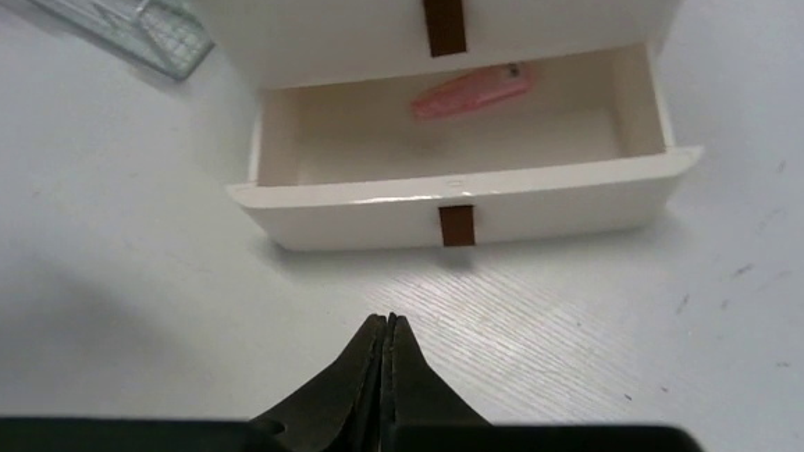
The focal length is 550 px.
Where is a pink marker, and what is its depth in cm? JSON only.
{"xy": [483, 86], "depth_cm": 38.1}
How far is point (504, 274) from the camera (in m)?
0.360
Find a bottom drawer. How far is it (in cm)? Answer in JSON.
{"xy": [587, 170], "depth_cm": 29.5}
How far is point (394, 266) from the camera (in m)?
0.372
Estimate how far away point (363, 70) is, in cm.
32.1
